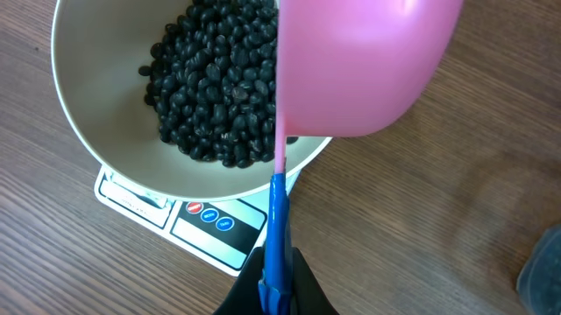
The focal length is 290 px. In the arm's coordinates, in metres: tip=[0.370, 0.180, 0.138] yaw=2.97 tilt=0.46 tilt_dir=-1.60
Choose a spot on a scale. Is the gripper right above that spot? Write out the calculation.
Scale: at (216, 230)
Where the gripper would land: (290, 203)
Error right in the image ≈ -0.058 m
Error up in the image ≈ -0.021 m
Image right, in the arm's axes = (cos(yaw), sin(yaw)) = (cos(2.97), sin(2.97)) = (-0.985, 0.171)
Image up, in the arm's axes = (-sin(yaw), cos(yaw)) = (-0.171, -0.985)
Move = error right · image right + error up · image up = -0.058 · (-0.985, 0.171) + (-0.021) · (-0.171, -0.985) = (0.061, 0.011) m
Goal = tip + move = (0.370, 0.180) + (0.061, 0.011) = (0.431, 0.191) m
Distance to move = √(0.061² + 0.011²) = 0.062 m
Lined up (within 0.02 m)? 0.062 ≥ 0.02, so no
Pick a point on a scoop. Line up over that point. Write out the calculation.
Scoop: at (363, 46)
Where the gripper would land: (290, 203)
Error right in the image ≈ 0.024 m
Error up in the image ≈ 0.064 m
Image right, in the arm's axes = (cos(yaw), sin(yaw)) = (cos(2.97), sin(2.97)) = (-0.985, 0.171)
Image up, in the arm's axes = (-sin(yaw), cos(yaw)) = (-0.171, -0.985)
Move = error right · image right + error up · image up = 0.024 · (-0.985, 0.171) + 0.064 · (-0.171, -0.985) = (-0.035, -0.059) m
Goal = tip + move = (0.370, 0.180) + (-0.035, -0.059) = (0.335, 0.121) m
Distance to move = √((-0.035)² + (-0.059)²) = 0.069 m
Lined up before the move (within 0.02 m)? 0.069 ≥ 0.02, so no
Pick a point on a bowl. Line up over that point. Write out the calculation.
Bowl: at (108, 31)
Where the gripper would land: (290, 203)
Error right in the image ≈ -0.114 m
Error up in the image ≈ 0.116 m
Image right, in the arm's axes = (cos(yaw), sin(yaw)) = (cos(2.97), sin(2.97)) = (-0.985, 0.171)
Image up, in the arm's axes = (-sin(yaw), cos(yaw)) = (-0.171, -0.985)
Move = error right · image right + error up · image up = -0.114 · (-0.985, 0.171) + 0.116 · (-0.171, -0.985) = (0.092, -0.134) m
Goal = tip + move = (0.370, 0.180) + (0.092, -0.134) = (0.462, 0.046) m
Distance to move = √(0.092² + (-0.134)²) = 0.163 m
Lined up before the move (within 0.02 m)? 0.163 ≥ 0.02, so no
